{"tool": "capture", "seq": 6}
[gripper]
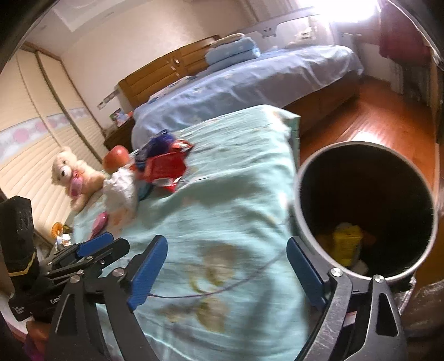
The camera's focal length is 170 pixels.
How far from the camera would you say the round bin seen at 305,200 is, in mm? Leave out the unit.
194
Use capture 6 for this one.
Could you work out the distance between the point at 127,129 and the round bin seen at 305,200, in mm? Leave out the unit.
2265
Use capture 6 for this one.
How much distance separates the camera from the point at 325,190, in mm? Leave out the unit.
234
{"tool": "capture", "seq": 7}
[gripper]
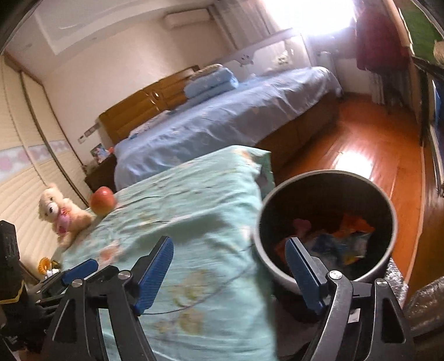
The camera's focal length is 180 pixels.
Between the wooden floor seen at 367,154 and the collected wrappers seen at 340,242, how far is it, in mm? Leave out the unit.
1020
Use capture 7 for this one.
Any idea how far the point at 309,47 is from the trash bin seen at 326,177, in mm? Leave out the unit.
1657
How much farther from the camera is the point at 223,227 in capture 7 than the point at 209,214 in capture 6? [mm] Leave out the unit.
38
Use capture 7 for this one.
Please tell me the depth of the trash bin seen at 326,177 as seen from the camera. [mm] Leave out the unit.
267
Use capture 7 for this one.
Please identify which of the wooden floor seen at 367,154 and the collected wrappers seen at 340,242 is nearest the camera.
collected wrappers
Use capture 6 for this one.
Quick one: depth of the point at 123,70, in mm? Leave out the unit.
1657
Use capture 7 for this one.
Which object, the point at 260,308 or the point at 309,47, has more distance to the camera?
point at 309,47
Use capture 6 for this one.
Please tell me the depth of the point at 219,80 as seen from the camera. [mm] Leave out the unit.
597
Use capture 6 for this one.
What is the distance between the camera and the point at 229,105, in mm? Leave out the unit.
593
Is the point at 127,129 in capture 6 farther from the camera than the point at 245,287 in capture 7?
Yes.
